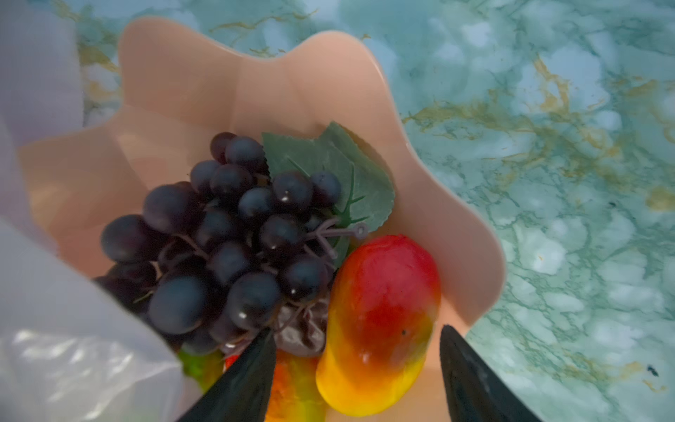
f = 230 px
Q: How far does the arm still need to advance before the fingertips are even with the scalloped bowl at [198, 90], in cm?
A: About 7.7cm along the axis.
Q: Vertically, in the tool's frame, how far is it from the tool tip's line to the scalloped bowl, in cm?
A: Shift 8.2cm up to line up.
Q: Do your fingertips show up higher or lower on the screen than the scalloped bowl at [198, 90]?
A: The fingertips are lower in the picture.
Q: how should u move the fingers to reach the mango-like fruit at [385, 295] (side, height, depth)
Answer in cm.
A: Shift 1.2cm to the right, 1.8cm up and 0.5cm forward.
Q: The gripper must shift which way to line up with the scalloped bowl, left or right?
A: Left!
